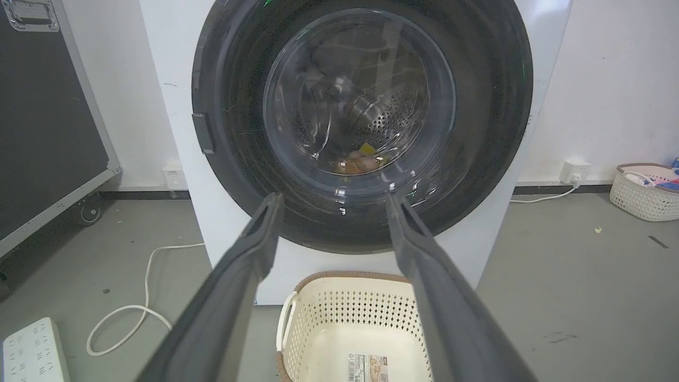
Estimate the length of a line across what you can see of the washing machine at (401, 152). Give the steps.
True span ≈ 59.6 cm
Edges: (179, 152), (526, 152)
Span in pixels = 526 - 179 = 347 px
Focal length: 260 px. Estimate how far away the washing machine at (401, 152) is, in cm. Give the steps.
Distance from the camera = focal length × true span / span in pixels = 260 × 59.6 / 347 = 44.7 cm
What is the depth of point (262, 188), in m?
0.441
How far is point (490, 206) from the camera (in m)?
0.498
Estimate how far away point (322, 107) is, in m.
0.438
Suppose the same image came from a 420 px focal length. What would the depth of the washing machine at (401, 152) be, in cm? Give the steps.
Distance from the camera = focal length × true span / span in pixels = 420 × 59.6 / 347 = 72.1 cm
